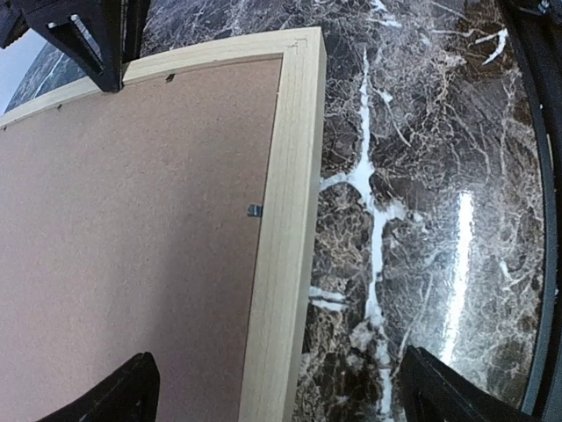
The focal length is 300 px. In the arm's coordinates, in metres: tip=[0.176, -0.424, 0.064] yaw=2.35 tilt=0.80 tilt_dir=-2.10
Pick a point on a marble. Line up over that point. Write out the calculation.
Marble: pixel (430, 243)
Going straight down, the gripper lands at: (291, 364)
Offset right in the picture ≈ 0.067 m
Offset up in the picture ≈ 0.051 m
Picture right, in the arm's axes = (cos(yaw), sin(yaw)) = (cos(2.35), sin(2.35)) = (-0.703, 0.711)
Picture up, in the arm's axes = (-sin(yaw), cos(yaw)) = (-0.711, -0.703)
Move = offset right × picture right + offset up × picture up = 0.067 × (-0.703, 0.711) + 0.051 × (-0.711, -0.703) = (-0.083, 0.012) m
Goal = tip + move = (0.176, -0.424) + (-0.083, 0.012) = (0.093, -0.412) m
Distance to move = √((-0.083)² + 0.012²) = 0.084 m
Lined up before moving (within 0.02 m)? 0.084 ≥ 0.02, so no
